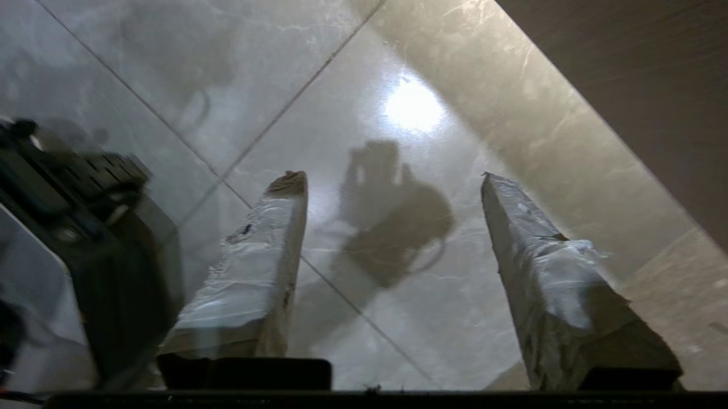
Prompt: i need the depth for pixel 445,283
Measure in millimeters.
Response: 597

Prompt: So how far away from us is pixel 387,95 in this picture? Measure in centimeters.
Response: 54.6

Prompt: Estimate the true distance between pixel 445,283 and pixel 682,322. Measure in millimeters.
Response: 304

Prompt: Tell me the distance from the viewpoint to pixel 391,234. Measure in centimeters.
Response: 58.8

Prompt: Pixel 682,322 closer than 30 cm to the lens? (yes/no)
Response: No

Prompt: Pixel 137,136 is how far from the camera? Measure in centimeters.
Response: 59.1

